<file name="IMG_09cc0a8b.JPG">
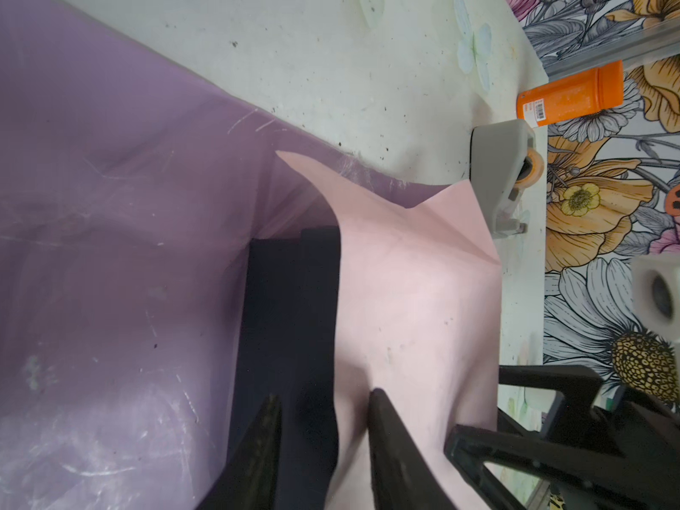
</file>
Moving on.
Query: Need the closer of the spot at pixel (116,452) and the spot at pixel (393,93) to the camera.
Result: The spot at pixel (116,452)
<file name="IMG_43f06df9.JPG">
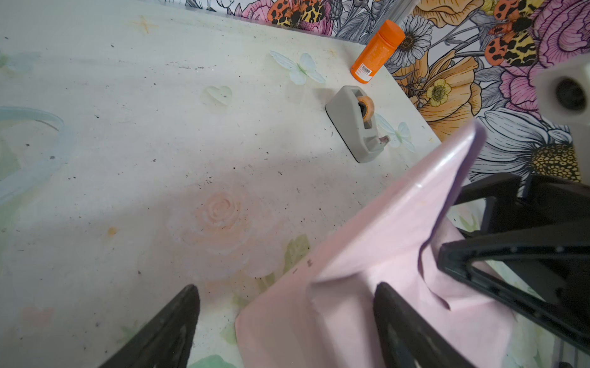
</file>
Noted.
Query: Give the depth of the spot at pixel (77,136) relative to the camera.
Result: 0.185 meters
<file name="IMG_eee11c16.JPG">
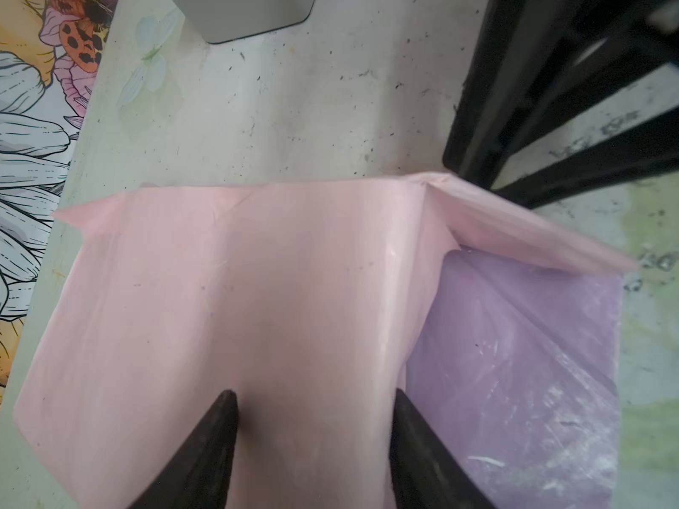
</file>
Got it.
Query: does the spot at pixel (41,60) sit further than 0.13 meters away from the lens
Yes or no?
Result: Yes
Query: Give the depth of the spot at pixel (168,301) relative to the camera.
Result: 0.115 meters
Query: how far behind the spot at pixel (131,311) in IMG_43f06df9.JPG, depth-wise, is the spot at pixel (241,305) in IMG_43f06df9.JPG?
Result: 0.035 meters
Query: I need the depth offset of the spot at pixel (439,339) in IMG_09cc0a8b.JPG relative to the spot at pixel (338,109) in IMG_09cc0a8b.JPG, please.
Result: -0.059 meters
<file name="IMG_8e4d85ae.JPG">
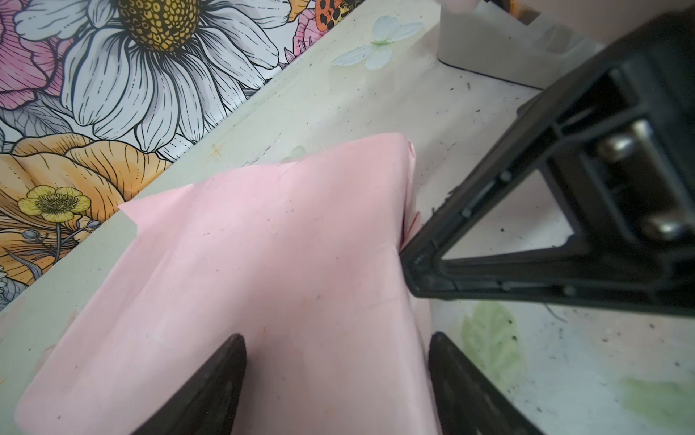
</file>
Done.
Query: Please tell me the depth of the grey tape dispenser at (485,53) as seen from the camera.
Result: 0.213 meters
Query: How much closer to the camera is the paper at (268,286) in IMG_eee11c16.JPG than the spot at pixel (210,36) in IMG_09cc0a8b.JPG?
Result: 0.035 meters
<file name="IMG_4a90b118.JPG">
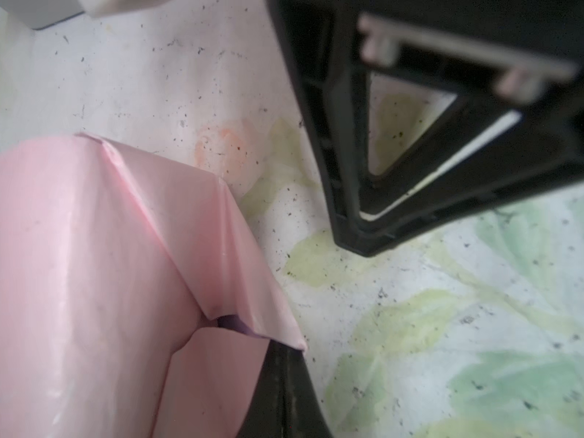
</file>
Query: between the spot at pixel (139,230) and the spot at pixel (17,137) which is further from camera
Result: The spot at pixel (17,137)
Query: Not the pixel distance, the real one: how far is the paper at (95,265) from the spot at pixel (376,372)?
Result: 0.114 meters
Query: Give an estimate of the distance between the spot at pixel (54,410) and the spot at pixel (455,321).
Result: 0.133 meters
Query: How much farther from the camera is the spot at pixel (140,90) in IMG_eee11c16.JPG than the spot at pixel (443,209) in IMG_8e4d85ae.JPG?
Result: 0.198 meters
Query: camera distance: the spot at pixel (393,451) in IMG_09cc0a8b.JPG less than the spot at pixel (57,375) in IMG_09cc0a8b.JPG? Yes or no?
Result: Yes
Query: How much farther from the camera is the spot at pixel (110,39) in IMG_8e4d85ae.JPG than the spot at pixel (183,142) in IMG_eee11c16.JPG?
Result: 0.042 meters
